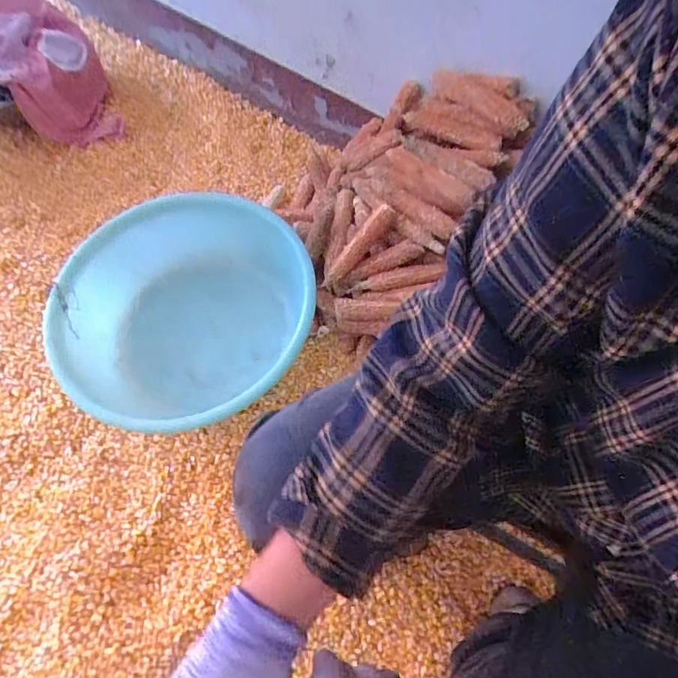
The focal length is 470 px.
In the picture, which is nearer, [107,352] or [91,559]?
[91,559]

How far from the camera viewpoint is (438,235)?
69.2 centimetres

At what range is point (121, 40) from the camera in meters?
0.848

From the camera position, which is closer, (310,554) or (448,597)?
(310,554)

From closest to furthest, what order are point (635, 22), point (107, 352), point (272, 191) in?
point (635, 22)
point (107, 352)
point (272, 191)

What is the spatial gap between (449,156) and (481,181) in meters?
0.059

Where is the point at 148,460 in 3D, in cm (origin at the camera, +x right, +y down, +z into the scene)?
(-29.6, 18.9, 72.8)

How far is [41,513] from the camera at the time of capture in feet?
2.301

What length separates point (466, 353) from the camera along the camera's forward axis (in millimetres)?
271

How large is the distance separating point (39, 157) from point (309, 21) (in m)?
0.601

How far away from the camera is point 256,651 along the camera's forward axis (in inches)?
11.63

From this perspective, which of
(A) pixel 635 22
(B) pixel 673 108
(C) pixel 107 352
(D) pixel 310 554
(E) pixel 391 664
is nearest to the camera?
(B) pixel 673 108

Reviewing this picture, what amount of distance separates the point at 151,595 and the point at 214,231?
553mm

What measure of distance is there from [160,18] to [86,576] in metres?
0.934

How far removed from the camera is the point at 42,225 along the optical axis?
33.56 inches

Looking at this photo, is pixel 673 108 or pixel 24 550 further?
pixel 24 550

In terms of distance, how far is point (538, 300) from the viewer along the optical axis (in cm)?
22.9

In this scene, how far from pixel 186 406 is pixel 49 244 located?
39.2cm

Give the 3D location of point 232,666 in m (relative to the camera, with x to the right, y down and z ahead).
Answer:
(-0.065, 0.201, 0.288)

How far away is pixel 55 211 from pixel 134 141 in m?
0.194

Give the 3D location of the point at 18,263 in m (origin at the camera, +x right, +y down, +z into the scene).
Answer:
(-0.561, -0.132, 0.823)

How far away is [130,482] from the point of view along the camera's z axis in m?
0.724

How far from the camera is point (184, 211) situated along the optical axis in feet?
2.417
